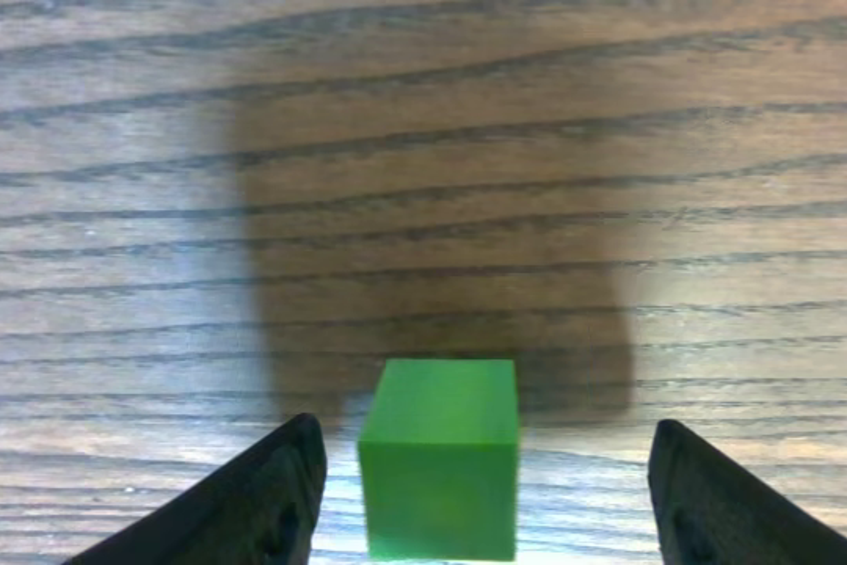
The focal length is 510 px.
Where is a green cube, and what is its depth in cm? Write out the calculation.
Position in the image: (443, 457)
Edges: (358, 460), (518, 460)
Size in pixels = 518 − 358 = 160 px
Actual size ≈ 2.5 cm
Depth = focal length × actual size / size in pixels = 510 × 2.5 / 160 = 8.0 cm
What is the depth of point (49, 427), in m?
0.118
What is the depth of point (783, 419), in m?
0.116
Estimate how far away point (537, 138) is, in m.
0.096
